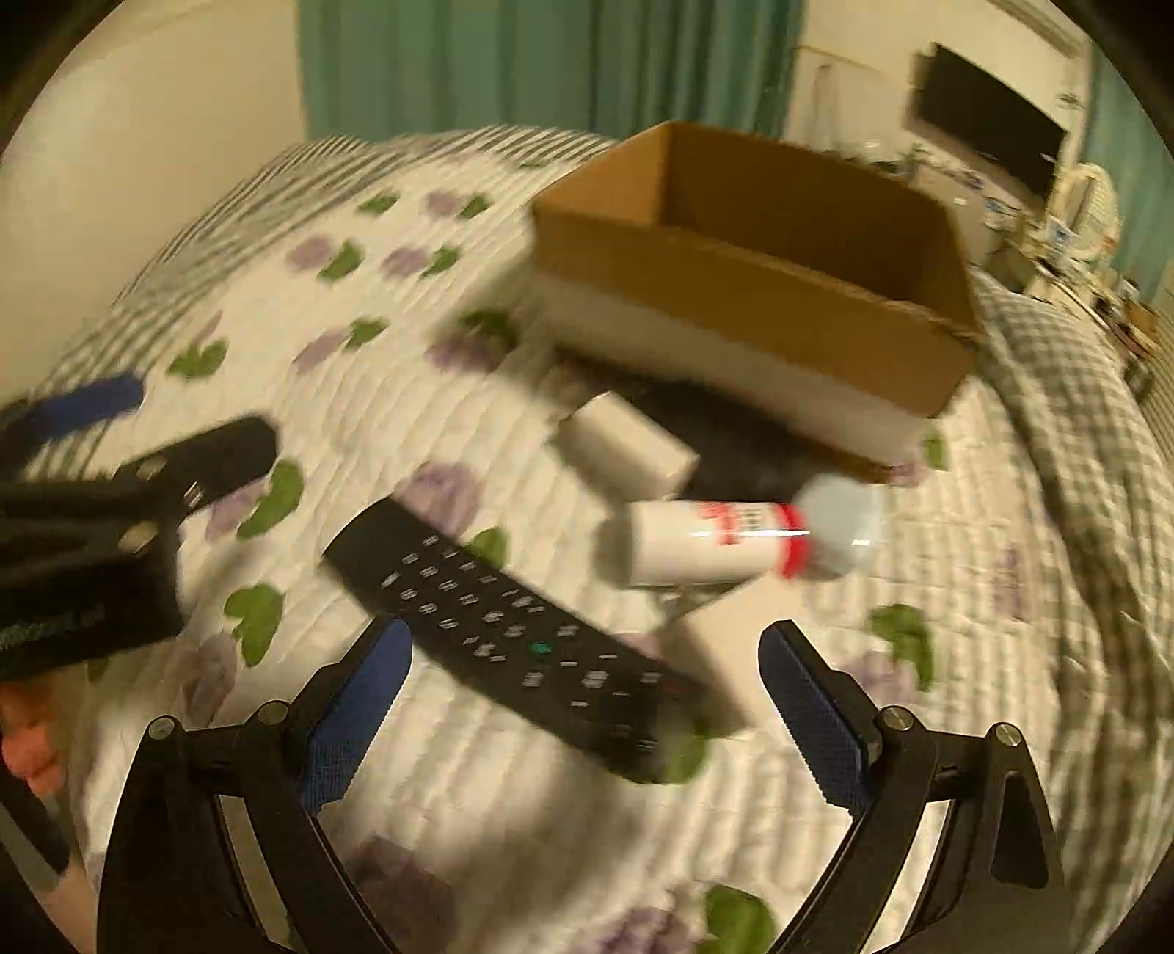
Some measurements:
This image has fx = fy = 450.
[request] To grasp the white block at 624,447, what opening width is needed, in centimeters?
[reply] 3.7 centimeters
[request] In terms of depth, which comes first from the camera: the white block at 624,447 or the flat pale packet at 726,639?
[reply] the flat pale packet
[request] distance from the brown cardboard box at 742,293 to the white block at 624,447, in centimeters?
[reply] 8.2 centimeters
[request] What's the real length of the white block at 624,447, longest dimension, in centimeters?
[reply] 5.9 centimeters
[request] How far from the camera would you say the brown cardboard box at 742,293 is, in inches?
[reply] 6.4 inches
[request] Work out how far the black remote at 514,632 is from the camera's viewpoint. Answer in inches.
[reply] 5.7 inches
